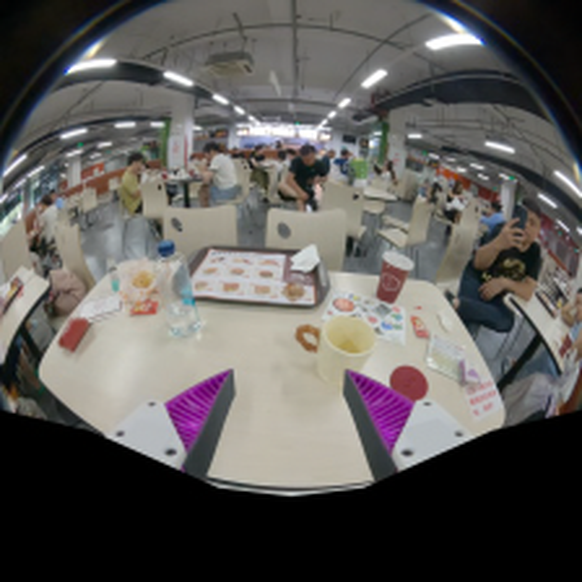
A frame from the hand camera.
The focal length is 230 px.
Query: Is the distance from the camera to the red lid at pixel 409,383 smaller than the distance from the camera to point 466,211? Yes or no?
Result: yes
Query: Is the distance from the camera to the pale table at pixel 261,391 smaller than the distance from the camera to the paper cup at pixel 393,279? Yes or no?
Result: yes
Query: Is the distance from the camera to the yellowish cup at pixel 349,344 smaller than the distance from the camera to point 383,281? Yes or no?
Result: yes
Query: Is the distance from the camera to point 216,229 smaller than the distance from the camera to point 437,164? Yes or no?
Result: yes
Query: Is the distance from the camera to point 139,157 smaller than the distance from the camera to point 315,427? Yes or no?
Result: no
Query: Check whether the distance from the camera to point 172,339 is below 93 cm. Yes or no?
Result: yes
